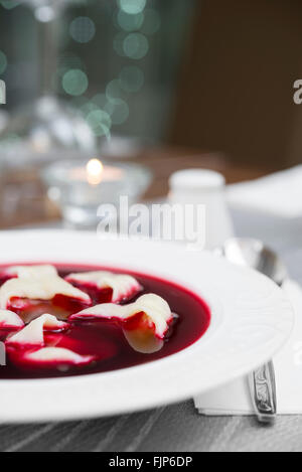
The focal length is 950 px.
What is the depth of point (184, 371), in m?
0.446
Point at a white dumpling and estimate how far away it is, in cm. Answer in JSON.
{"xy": [132, 309], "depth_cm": 50.6}
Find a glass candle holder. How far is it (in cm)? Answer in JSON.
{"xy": [93, 187], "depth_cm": 72.1}
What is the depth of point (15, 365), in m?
0.462
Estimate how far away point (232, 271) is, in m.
0.559
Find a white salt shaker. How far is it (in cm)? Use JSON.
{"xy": [206, 197], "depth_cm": 67.8}
